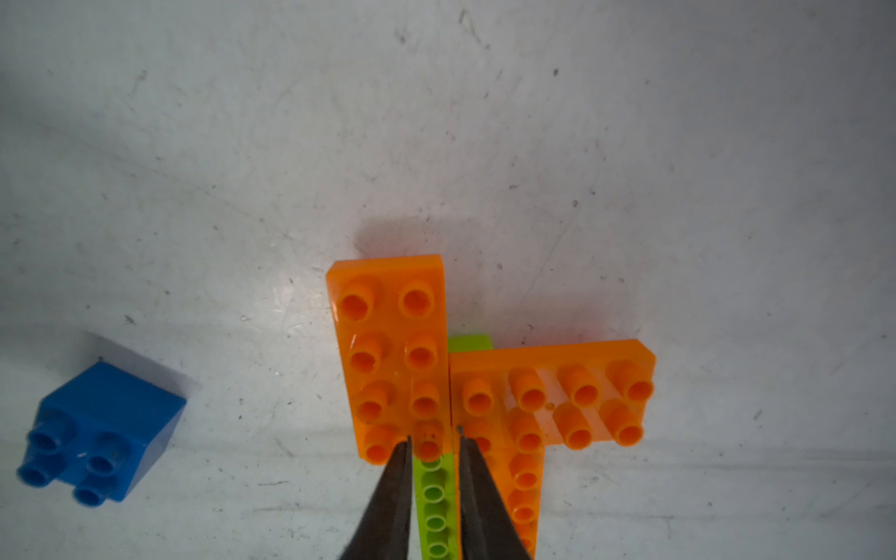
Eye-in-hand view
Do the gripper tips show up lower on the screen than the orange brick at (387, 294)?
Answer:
yes
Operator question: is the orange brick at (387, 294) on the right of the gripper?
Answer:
no
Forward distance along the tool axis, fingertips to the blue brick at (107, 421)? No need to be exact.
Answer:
~7 mm
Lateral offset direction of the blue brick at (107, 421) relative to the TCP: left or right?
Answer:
left
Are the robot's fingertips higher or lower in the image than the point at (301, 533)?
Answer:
higher
